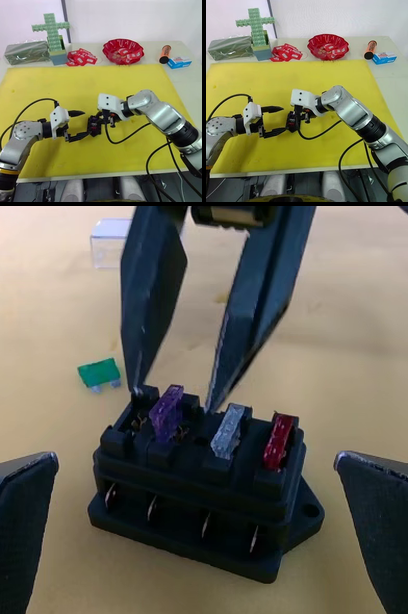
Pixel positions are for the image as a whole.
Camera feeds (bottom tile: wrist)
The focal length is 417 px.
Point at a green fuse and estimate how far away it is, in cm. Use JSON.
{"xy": [99, 373], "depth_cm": 20.0}
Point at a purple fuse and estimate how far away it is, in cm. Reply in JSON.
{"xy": [167, 411], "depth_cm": 12.8}
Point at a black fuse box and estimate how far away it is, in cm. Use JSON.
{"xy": [200, 496], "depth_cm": 12.2}
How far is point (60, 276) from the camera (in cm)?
29.0
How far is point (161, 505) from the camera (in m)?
0.133
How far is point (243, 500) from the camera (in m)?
0.117
